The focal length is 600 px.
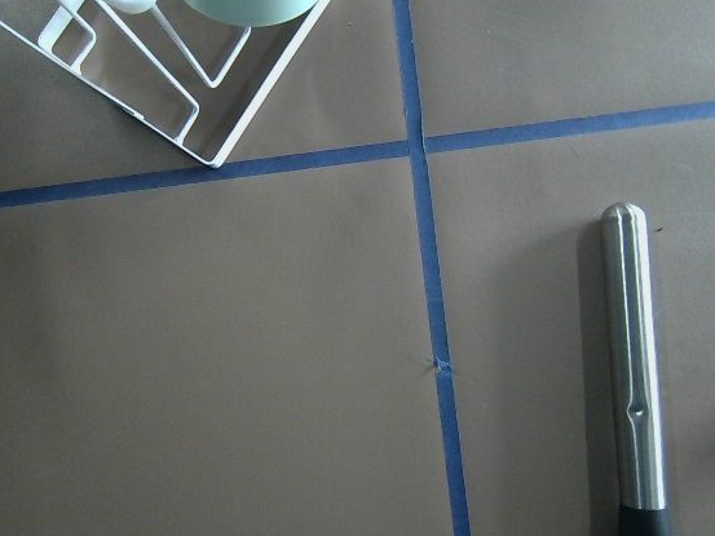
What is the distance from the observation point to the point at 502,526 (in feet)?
1.17

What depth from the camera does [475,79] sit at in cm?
36.2

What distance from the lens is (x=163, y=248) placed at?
1.199 feet

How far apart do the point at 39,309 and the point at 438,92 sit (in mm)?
277

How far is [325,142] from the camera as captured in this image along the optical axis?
0.36 metres

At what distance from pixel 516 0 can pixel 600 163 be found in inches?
4.29

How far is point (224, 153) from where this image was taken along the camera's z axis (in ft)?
1.18

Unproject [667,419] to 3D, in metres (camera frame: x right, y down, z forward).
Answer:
(0.183, 0.089, 0.356)

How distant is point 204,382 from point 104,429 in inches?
2.72

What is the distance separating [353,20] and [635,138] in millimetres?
182

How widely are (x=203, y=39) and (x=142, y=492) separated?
0.28 metres

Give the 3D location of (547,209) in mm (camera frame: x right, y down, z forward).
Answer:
(113, -34, 360)

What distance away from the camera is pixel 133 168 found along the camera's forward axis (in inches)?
14.41

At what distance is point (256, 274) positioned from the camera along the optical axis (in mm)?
364

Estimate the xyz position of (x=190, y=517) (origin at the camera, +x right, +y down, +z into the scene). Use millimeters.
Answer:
(-102, 152, 362)

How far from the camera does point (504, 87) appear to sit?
14.24 inches

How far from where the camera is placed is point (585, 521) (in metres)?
0.36

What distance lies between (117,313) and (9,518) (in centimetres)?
14.5
